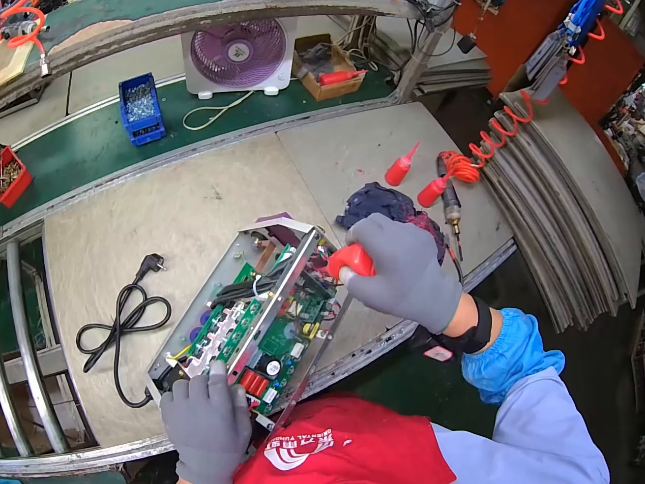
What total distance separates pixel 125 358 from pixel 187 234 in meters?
0.320

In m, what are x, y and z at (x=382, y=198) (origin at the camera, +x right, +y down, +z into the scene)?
(0.157, -0.112, 0.769)

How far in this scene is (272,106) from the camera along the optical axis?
2.829 ft

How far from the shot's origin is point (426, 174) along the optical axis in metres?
0.901

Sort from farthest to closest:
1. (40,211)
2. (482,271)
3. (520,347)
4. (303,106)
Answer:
(303,106)
(482,271)
(40,211)
(520,347)

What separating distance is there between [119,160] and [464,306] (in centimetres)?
86.1

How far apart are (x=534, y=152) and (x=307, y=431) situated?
0.878 metres

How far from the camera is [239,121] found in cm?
81.6

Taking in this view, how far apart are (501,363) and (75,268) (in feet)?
2.717

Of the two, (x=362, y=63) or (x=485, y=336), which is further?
(x=362, y=63)

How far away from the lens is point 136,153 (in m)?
0.701

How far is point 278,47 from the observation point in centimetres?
72.5

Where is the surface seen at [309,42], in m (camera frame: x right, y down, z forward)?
(-0.030, -0.714, 0.917)

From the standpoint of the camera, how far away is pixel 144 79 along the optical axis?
638mm

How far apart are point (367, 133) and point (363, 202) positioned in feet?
0.930

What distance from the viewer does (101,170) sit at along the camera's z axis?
651 millimetres

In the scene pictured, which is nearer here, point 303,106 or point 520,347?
point 520,347

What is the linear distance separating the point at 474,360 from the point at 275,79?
0.889 metres

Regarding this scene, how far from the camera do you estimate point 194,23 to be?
0.428m

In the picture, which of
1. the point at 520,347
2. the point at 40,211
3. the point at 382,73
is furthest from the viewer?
the point at 382,73

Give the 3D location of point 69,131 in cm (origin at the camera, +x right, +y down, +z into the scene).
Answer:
(-80.6, -34.8, 66.7)

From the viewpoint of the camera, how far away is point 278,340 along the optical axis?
1.377 ft
